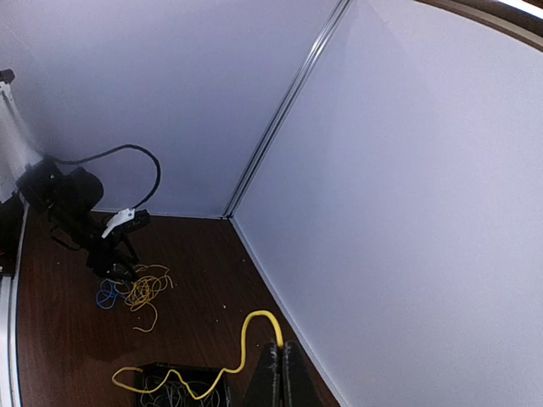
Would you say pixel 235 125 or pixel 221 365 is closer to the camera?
pixel 221 365

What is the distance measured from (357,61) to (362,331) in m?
0.722

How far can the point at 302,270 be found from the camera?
81.9cm

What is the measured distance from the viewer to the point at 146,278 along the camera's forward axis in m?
0.676

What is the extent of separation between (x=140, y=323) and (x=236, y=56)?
0.733 meters

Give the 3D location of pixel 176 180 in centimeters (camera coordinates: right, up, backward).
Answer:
(-32.8, 7.1, -91.0)

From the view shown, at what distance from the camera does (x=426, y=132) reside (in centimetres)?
57.0

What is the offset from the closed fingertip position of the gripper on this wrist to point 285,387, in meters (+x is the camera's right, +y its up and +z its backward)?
(0.001, 0.005, 0.026)

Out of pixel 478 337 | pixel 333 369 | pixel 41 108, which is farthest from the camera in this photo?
pixel 333 369

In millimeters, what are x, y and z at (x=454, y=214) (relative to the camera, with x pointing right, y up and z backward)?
(368, -27, -515)

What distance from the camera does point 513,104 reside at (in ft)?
1.359

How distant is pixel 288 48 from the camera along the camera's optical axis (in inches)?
31.13

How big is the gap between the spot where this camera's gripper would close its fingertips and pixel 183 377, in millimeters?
514

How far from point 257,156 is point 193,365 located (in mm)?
698

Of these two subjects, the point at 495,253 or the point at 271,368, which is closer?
the point at 271,368

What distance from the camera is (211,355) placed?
595mm

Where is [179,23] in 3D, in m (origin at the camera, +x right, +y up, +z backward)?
(-0.240, 0.445, -0.596)

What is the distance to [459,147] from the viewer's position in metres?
0.511

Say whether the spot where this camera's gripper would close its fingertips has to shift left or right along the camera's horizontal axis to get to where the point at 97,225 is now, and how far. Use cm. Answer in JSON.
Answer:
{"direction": "left", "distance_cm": 32.8}

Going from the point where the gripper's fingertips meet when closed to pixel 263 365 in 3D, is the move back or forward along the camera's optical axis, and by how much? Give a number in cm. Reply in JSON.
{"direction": "back", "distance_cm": 1.7}

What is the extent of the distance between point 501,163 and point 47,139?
42.25 inches

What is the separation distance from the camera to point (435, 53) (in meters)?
0.543

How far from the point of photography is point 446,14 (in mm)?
508

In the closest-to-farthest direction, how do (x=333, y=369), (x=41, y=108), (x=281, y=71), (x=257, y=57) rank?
(x=41, y=108) < (x=333, y=369) < (x=257, y=57) < (x=281, y=71)

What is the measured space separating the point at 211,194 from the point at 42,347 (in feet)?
2.462

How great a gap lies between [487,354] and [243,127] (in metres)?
0.911

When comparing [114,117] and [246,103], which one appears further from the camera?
[246,103]
